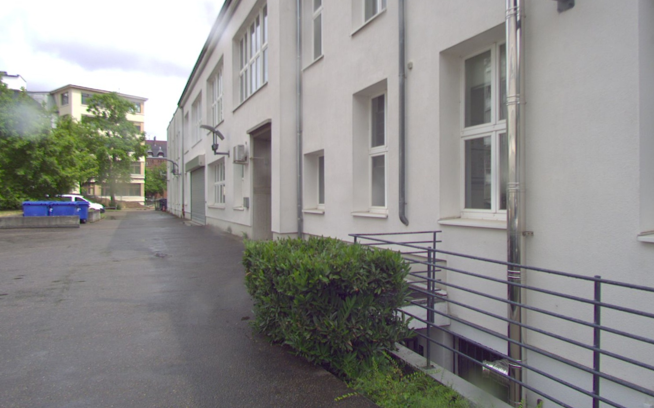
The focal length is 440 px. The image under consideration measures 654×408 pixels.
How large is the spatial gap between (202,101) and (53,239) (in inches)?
474

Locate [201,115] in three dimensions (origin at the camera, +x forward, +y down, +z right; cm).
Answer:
(2590, -512, -738)

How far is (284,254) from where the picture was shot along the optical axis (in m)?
11.2

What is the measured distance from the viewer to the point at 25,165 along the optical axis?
26925 mm

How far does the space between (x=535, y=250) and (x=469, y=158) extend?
78.1 inches

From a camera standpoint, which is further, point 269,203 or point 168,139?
point 168,139

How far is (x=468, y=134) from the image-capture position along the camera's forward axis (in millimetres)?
6436

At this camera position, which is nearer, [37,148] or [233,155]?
[233,155]

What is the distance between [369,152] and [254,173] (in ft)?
20.4

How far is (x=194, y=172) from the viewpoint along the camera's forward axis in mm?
27589

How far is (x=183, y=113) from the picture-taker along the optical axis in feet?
108

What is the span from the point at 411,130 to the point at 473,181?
1.25m

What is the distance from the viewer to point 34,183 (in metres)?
28.3

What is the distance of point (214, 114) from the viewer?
72.6 ft

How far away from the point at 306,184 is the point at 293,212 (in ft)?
2.66

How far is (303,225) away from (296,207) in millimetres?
528

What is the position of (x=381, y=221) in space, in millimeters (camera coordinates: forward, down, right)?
(7940, 311, 993)

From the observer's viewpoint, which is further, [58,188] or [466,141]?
[58,188]

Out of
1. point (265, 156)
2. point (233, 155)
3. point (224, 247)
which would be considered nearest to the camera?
point (224, 247)

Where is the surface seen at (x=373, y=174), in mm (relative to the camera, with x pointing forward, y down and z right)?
(9099, -603, 958)

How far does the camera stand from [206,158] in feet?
74.8

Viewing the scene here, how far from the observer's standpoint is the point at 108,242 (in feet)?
50.6

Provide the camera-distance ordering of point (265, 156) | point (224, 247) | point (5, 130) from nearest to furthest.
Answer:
point (224, 247), point (265, 156), point (5, 130)
